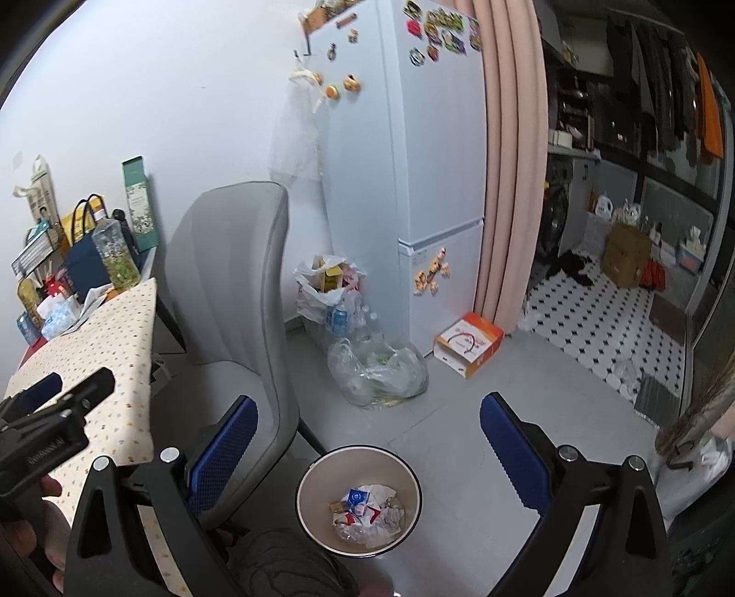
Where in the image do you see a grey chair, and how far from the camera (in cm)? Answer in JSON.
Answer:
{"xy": [234, 294], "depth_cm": 60.3}

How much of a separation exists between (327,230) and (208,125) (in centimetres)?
74.0

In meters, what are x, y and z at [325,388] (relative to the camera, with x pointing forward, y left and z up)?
(1.165, 0.175, -0.312)

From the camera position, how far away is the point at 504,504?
68.9cm

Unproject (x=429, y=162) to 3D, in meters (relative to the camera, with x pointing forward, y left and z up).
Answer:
(0.752, -0.189, 0.462)

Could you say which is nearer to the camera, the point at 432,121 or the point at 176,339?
the point at 432,121

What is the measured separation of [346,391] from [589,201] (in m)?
2.52

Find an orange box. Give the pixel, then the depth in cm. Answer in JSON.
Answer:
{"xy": [468, 345], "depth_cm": 114.7}

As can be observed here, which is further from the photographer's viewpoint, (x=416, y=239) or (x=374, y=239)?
(x=374, y=239)

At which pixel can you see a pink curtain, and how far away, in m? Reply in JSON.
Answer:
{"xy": [510, 160], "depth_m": 0.824}

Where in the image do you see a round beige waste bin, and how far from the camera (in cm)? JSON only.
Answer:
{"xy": [306, 494], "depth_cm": 48.3}

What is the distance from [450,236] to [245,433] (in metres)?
1.00

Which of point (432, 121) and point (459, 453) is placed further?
point (459, 453)

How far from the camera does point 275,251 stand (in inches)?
16.84

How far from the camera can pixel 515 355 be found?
1.20 metres

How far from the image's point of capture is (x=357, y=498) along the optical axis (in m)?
0.62

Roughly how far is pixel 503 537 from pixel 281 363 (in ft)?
2.78

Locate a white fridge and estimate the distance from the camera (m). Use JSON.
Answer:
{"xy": [426, 160], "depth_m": 0.743}

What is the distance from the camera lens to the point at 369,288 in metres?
1.19

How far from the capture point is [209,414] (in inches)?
23.03

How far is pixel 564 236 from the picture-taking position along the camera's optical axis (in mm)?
1662

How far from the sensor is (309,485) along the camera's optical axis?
498 mm
